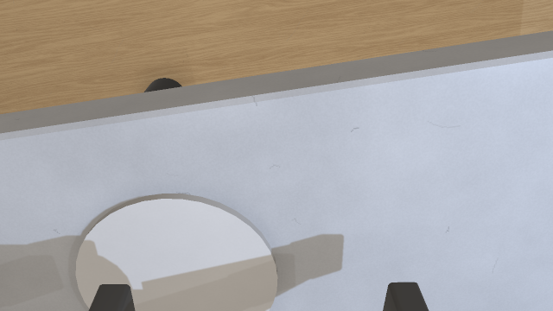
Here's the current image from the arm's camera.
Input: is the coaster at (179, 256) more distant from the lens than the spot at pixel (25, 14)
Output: Nope.
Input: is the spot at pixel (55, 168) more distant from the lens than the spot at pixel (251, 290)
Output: Nope.
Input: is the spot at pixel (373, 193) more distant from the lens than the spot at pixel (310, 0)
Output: Nope.
